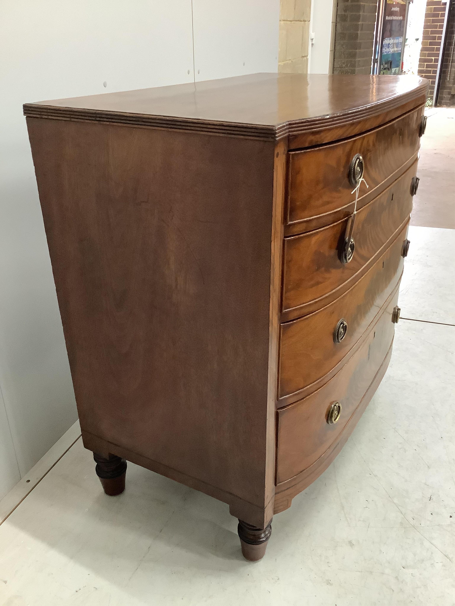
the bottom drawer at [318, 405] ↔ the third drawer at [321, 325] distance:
0.19 m.
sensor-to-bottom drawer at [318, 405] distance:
1.63 m.
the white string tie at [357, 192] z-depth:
1.51 m.
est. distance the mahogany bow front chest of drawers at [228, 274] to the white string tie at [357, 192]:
0.32 m.
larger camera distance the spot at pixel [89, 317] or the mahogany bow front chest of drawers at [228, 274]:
The spot at pixel [89, 317].
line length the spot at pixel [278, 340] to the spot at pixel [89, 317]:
0.43 m.
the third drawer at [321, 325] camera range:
1.55 m.
